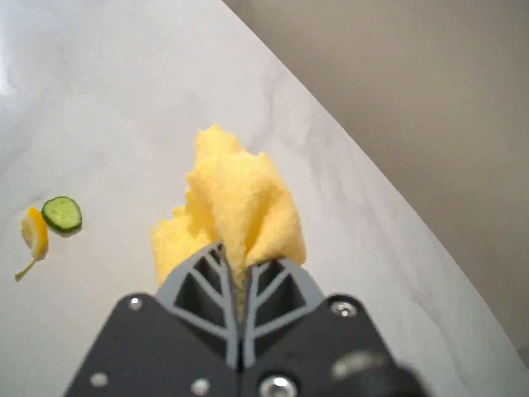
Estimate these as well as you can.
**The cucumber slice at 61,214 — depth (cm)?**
21 centimeters

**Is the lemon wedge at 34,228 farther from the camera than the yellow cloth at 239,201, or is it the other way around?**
The lemon wedge

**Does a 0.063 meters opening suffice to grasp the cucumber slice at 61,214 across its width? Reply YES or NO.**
YES

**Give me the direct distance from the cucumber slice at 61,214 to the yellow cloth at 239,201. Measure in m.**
0.18 meters

